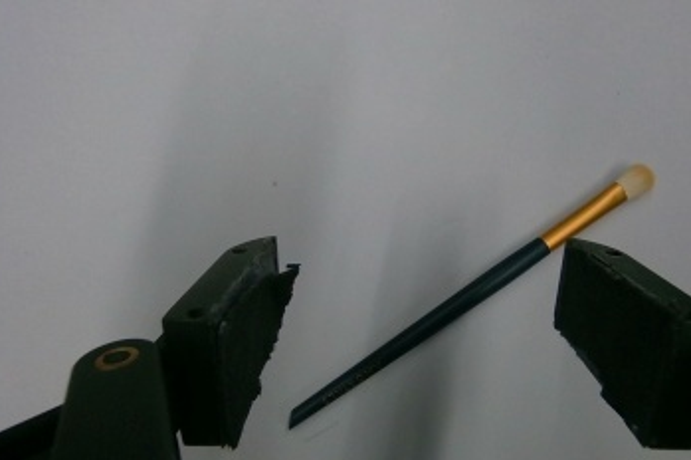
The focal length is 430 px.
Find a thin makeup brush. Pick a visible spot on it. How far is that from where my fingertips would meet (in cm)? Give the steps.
Where the fingertips would meet: pixel (418, 266), depth ~ 11.4 cm
Thin makeup brush: pixel (476, 292), depth ~ 15.5 cm
Forward = object depth - fingertip depth = 15.5 - 11.4 = 4.1 cm
Right of the fingertips ~ 2.4 cm
Down from the fingertips ~ 1.2 cm
Straight-line distance = sqrt(forward**2 + right**2 + down**2) = sqrt(4.1**2 + 2.4**2 + 1.2**2) = 4.9 cm
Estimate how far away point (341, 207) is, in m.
0.165
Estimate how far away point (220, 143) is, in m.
0.171
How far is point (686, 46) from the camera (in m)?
0.173
